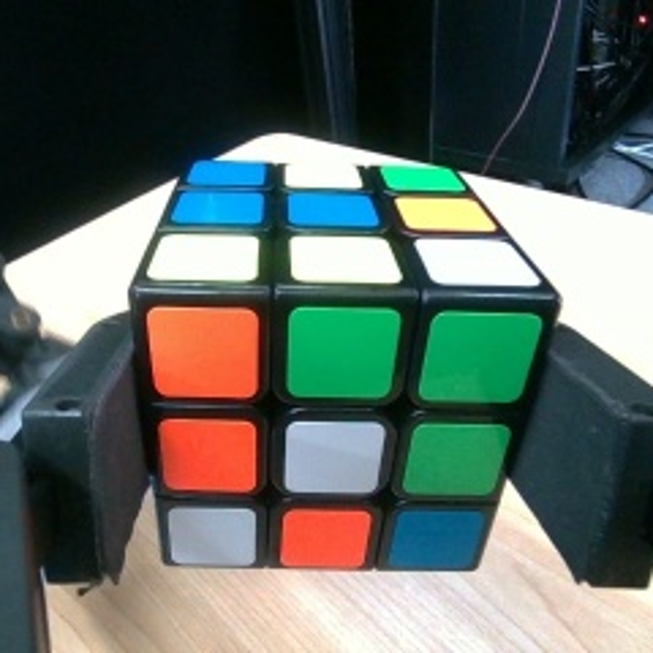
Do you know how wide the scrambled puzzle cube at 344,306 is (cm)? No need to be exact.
It measures about 6 cm.
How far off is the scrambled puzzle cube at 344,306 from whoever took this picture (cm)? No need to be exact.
It's 8 cm away.
